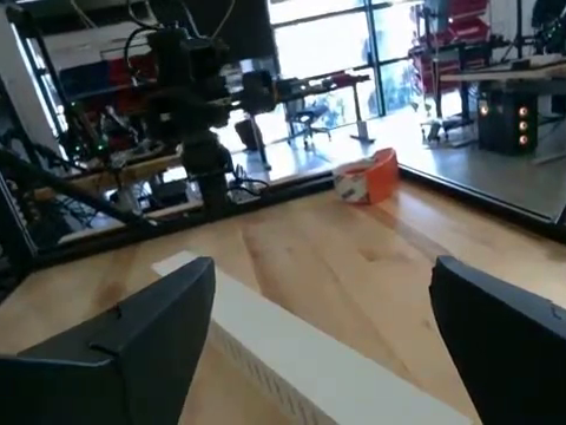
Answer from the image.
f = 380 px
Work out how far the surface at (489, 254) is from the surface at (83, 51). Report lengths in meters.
Roughly 3.04m
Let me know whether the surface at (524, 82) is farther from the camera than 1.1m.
Yes
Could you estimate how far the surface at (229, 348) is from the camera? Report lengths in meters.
Roughly 0.35m
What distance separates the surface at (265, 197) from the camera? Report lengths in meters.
Roughly 0.72m
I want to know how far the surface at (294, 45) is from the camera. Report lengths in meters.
Roughly 3.59m
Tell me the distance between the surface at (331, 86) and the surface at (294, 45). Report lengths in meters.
Roughly 0.62m
